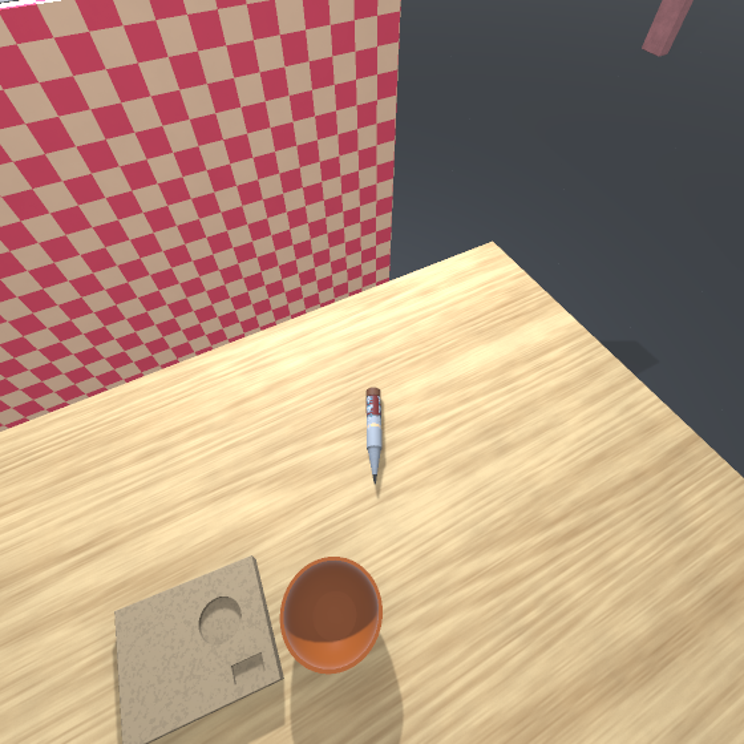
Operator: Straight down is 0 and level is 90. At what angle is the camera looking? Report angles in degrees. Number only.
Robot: 34
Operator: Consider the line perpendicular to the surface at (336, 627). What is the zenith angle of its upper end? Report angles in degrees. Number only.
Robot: 0
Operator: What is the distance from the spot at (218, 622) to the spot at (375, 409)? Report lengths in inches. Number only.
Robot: 9.4
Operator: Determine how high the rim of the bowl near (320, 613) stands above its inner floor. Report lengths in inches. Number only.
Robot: 1.4
